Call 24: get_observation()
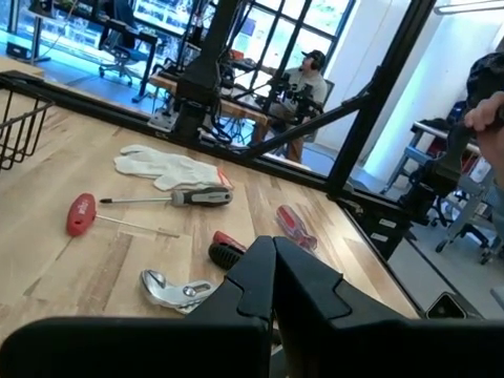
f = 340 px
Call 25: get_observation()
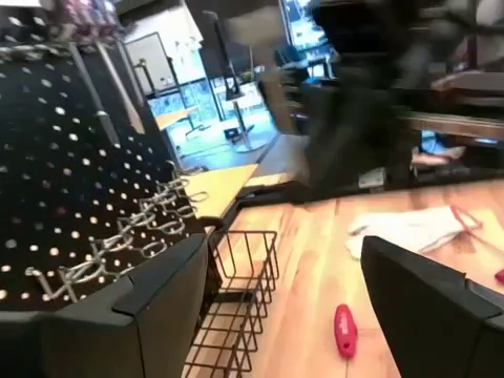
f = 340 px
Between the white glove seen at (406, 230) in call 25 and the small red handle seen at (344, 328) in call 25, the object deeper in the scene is the white glove.
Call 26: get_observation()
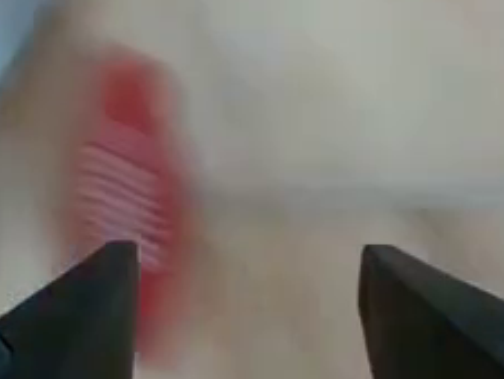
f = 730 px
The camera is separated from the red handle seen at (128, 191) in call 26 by 0.194 m.
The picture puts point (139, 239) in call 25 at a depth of 0.367 m.
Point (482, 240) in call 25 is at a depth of 0.494 m.
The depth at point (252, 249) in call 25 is 0.660 m.
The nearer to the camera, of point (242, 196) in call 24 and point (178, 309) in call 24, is point (178, 309) in call 24.
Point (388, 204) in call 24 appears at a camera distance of 0.847 m.
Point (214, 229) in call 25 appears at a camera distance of 0.744 m.
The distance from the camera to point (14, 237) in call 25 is 0.258 m.
